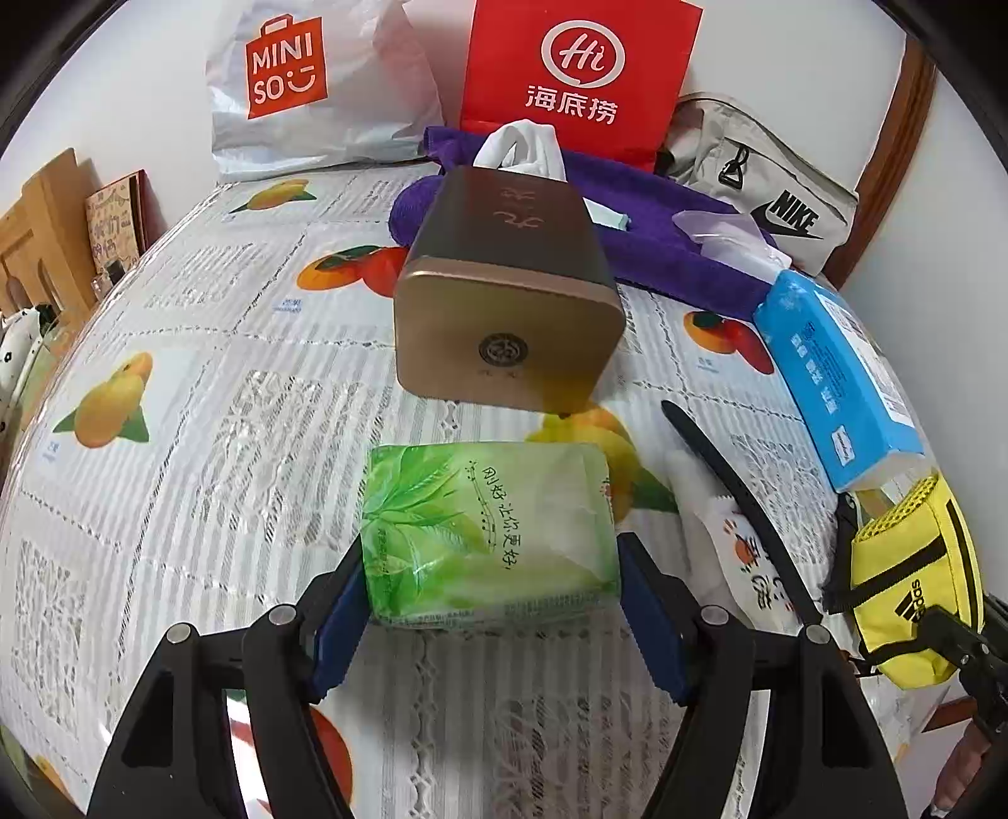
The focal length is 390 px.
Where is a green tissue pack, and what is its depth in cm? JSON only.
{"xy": [486, 536], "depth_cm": 9.8}
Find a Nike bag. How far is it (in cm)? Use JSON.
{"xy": [775, 202], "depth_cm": 32.4}
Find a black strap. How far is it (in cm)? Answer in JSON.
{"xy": [731, 486], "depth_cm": 14.7}
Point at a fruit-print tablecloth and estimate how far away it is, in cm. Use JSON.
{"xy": [208, 391], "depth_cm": 14.3}
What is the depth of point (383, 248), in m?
0.218
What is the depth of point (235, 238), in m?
0.215
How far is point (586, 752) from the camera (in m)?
0.095
